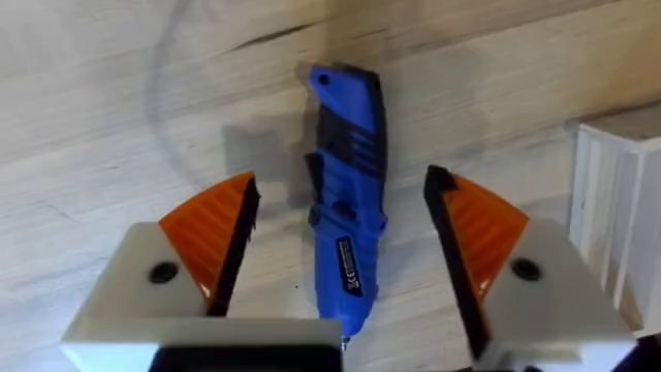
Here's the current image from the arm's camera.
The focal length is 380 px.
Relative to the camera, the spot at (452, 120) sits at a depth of 0.273 m.
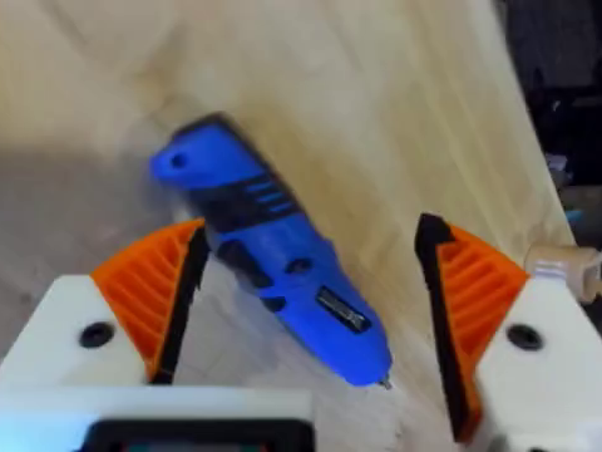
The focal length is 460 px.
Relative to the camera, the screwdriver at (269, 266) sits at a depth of 0.227 m.
